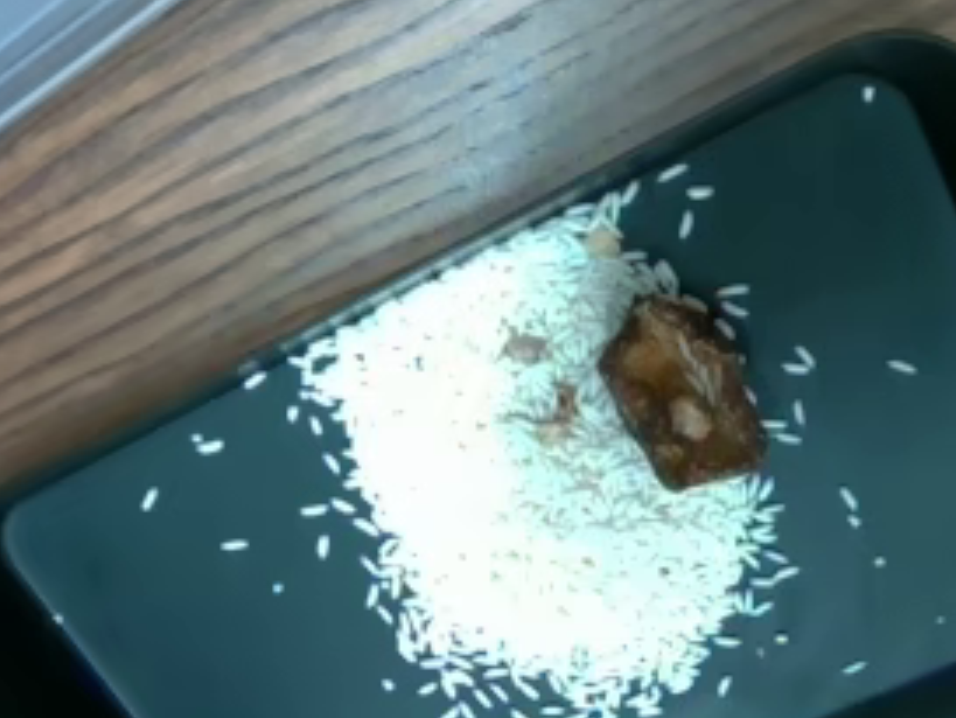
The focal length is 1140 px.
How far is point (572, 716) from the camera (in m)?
0.303
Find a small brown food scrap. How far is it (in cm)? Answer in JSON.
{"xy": [670, 366], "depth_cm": 24.8}
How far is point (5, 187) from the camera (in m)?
0.259
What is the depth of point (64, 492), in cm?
28.3
